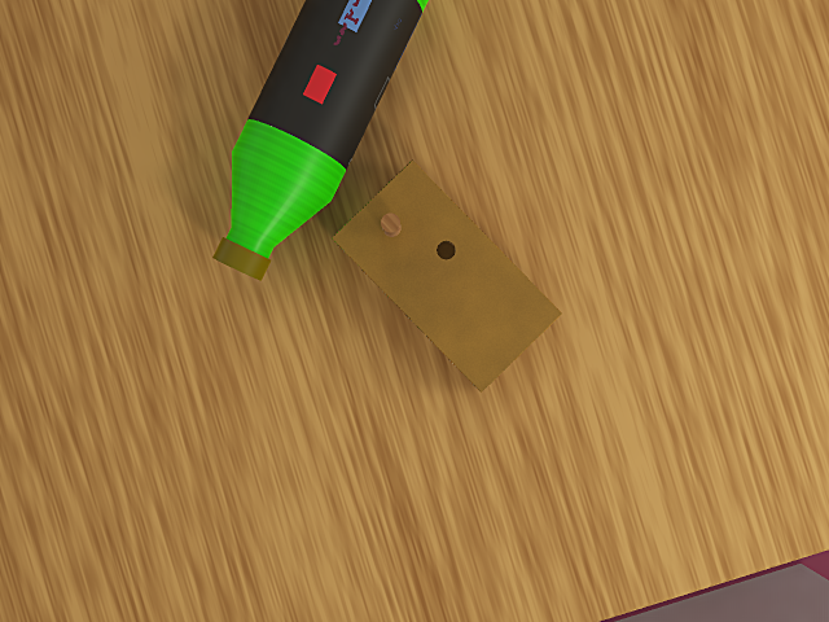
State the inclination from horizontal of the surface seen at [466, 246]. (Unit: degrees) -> Approx. 0°
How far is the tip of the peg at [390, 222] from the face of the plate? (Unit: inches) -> Approx. 1 inch
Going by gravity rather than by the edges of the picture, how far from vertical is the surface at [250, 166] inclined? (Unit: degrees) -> Approx. 55°
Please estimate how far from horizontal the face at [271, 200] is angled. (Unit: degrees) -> Approx. 28°
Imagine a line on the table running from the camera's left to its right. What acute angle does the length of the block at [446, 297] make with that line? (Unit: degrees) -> Approx. 46°
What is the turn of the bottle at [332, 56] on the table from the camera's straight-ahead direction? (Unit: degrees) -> Approx. 26°
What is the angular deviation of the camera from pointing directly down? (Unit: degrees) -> Approx. 1°
